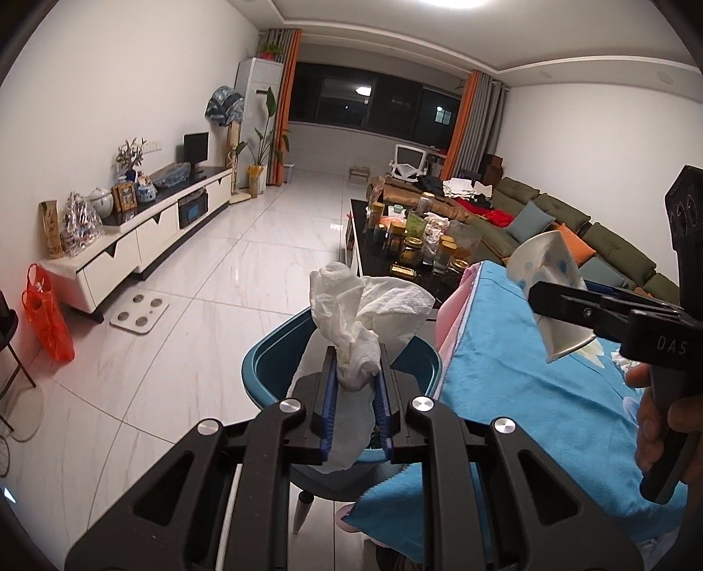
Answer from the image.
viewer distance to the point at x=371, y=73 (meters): 3.605
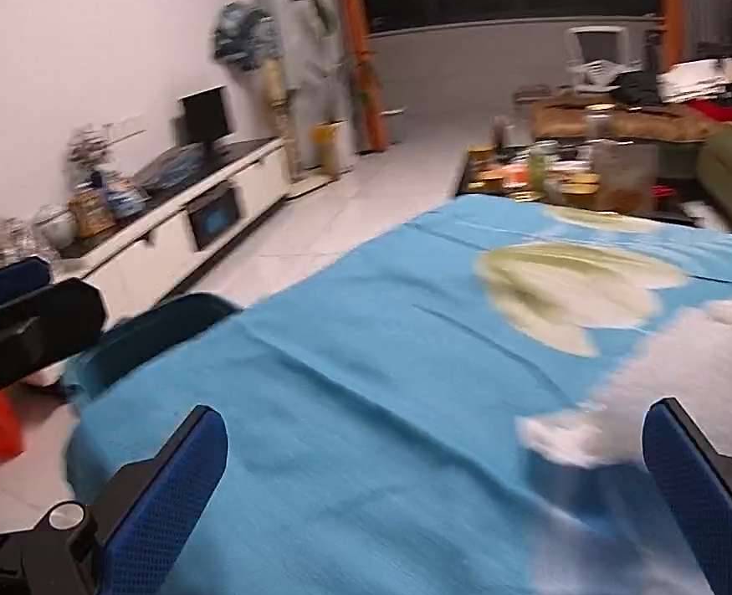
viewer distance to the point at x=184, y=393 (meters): 0.316
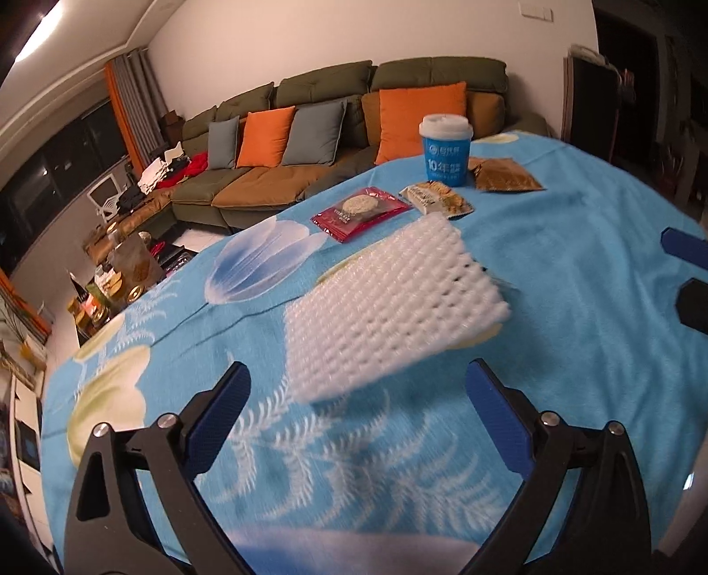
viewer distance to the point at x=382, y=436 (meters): 0.129
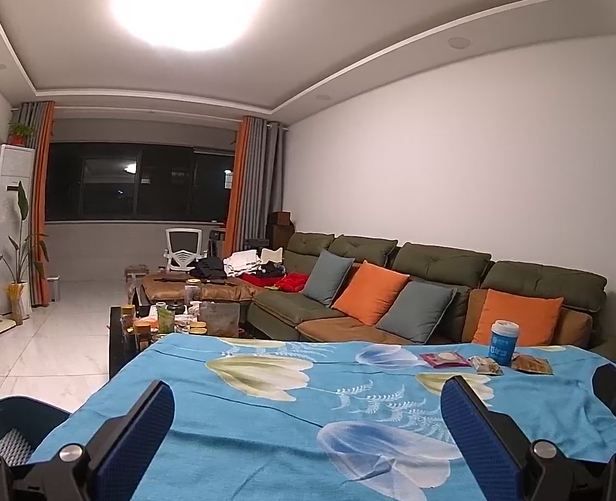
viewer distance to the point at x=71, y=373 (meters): 1.633
